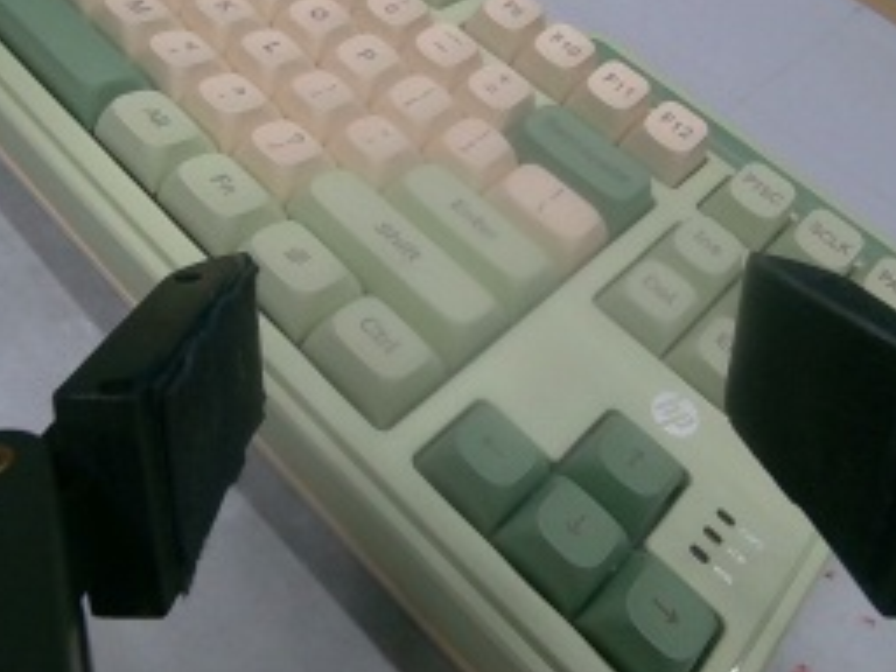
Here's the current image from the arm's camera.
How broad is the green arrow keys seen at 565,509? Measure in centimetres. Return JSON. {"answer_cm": 1.8}
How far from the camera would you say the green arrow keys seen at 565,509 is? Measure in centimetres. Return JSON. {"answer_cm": 12.9}
